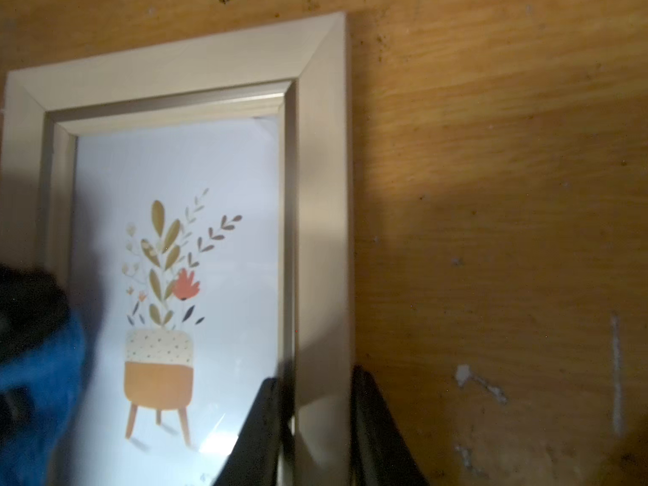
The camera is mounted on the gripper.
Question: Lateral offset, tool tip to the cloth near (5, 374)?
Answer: 8.7 cm to the left

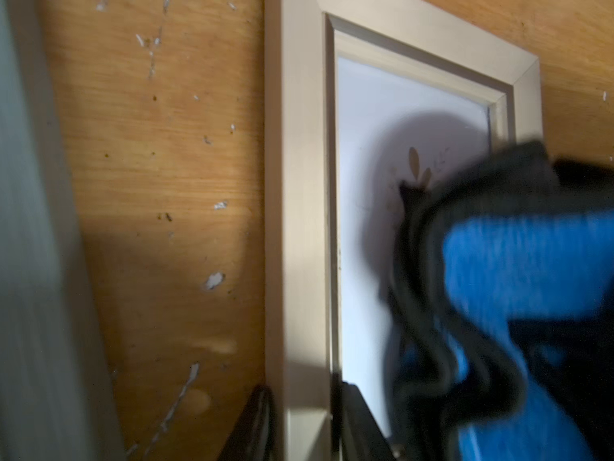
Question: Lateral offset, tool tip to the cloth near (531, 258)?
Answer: 8.1 cm to the right

